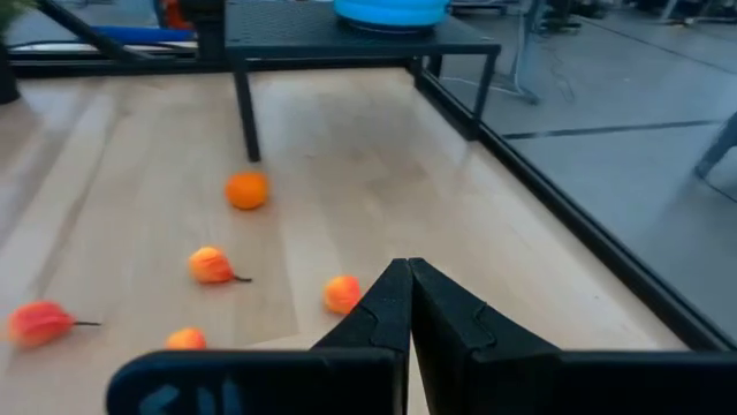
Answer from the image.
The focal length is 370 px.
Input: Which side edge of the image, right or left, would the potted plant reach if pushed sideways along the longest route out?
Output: Right.
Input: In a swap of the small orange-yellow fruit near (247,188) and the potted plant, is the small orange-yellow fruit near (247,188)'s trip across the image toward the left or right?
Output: Left.
